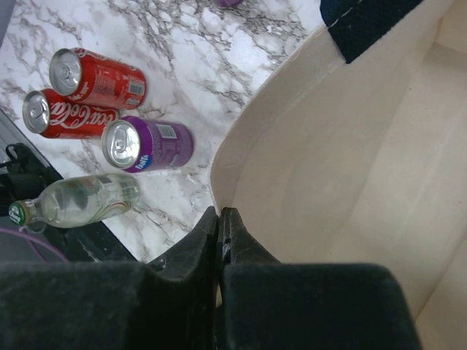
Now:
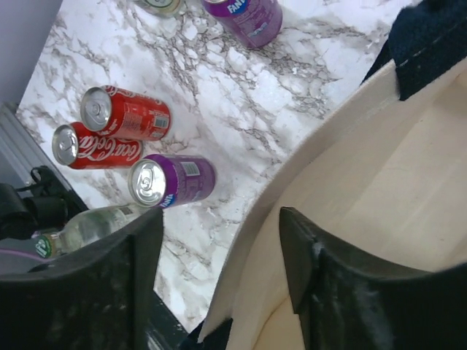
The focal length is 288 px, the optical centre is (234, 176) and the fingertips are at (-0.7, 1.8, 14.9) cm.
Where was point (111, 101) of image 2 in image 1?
[80, 63]
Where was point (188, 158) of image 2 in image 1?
[165, 122]
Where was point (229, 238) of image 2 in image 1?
[209, 203]
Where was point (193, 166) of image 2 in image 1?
[169, 129]
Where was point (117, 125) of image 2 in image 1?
[88, 89]
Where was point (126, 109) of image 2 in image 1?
[97, 72]
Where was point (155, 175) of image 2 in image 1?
[129, 137]
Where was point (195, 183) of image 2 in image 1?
[171, 146]
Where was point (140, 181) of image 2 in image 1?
[114, 142]
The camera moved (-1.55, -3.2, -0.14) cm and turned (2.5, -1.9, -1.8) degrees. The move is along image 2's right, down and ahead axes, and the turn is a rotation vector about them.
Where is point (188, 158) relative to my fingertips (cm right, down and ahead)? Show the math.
Match in image 1: (165, 122)
Lens distortion: small
With the camera's turn undone = (165, 122) rotated by (-2.5, 1.9, 1.8) degrees = (177, 133)
Parallax in y = 133 - 158 = -25 px
Pixels from centre = 133 - 176 = -43 px
Depth = (focal length * move down - pixels from centre * move ahead) / parallax = (288 * (-3.2) - (-43) * (-0.14)) / (-25) = (-921.6 - 6.02) / (-25) = -927.62 / (-25) = 37.1 cm
Right of the camera = (x - centre x) * depth / focal length = (188 - 234) * 37.1 / 288 = -5.9 cm
Down from the camera = (y - centre y) * depth / focal length = (158 - 176) * 37.1 / 288 = -2.3 cm
Offset = (right, down, depth) - fingertips = (-5.9, -2.3, 37.1) - (-0.7, 1.8, 14.9) = (-5.2, -4.1, 22.2) cm
Between the fingers? no
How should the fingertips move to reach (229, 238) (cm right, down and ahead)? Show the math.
Match in image 1: (209, 203)
Lens distortion: small
With the camera's turn undone = (209, 203) rotated by (-2.5, 1.9, 1.8) degrees = (217, 215)
Parallax in y = 215 - 238 = -23 px
Pixels from centre = 215 - 176 = 39 px
Depth = (focal length * move down - pixels from centre * move ahead) / parallax = (288 * (-3.2) - 39 * (-0.14)) / (-23) = (-921.6 - (-5.46)) / (-23) = -916.14 / (-23) = 39.8 cm
Right of the camera ≈ -0.8 cm
Down from the camera ≈ 8.7 cm
Offset = (right, down, depth) - fingertips = (-0.8, 8.7, 39.8) - (-0.7, 1.8, 14.9) = (-0.1, 6.9, 24.9) cm
Between the fingers? no
